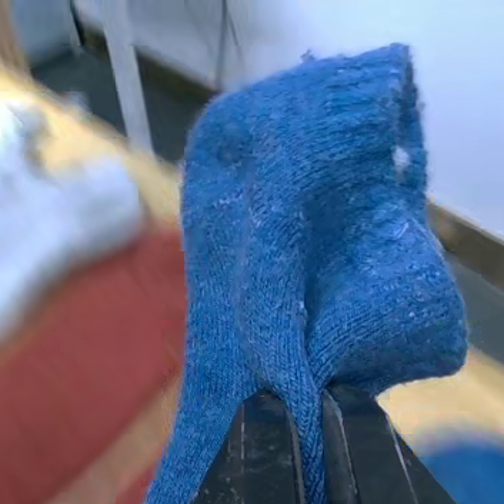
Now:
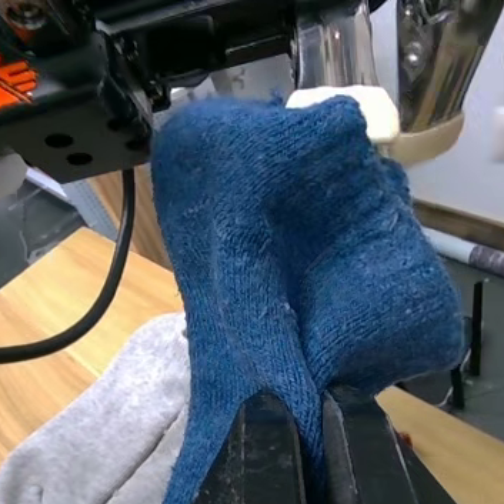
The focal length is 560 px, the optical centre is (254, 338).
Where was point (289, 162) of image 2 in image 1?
moved
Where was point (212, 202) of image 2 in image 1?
moved
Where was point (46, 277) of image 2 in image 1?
out of view
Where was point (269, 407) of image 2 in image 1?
on the gripper
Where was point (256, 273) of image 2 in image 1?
moved
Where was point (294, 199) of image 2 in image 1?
moved
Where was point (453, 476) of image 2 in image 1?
hidden
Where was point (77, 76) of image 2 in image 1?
out of view
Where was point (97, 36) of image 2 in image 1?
out of view
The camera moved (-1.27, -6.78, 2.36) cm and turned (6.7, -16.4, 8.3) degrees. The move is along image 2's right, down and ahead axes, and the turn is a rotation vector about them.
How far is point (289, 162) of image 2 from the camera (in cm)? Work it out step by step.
Same point in image 1: it moved, so can't triangulate
Depth ≈ 10.5 cm
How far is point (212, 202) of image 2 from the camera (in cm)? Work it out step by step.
Same point in image 1: it moved, so can't triangulate
Depth ≈ 11.1 cm
